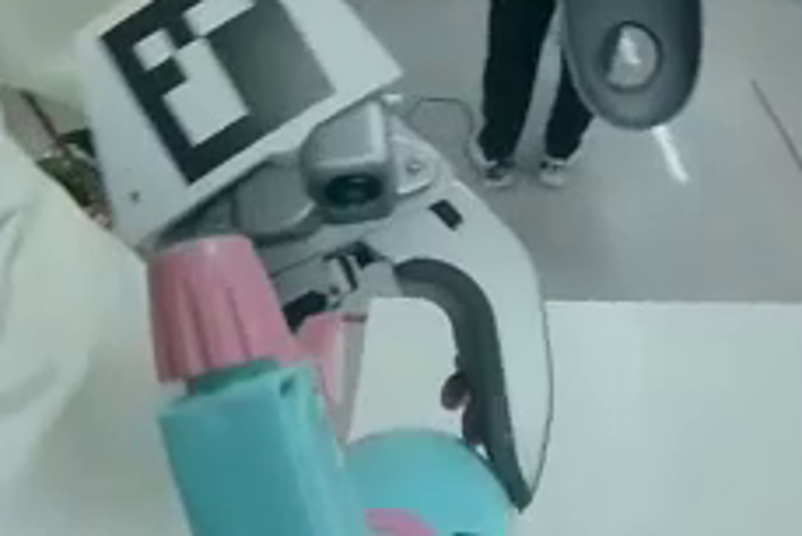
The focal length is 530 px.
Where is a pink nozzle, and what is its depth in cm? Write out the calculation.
Pixel: (215, 317)
Edge pixels: (206, 238), (232, 365)
Apparent span = sqrt((232 - 206)^2 + (365 - 238)^2) = 130 px
Actual span ≈ 1.6 cm
Depth = focal length * actual span / apparent span = 530 * 1.6 / 130 = 6.5 cm
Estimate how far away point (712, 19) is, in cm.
233.3
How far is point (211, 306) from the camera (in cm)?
6.1
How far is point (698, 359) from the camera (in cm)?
56.5
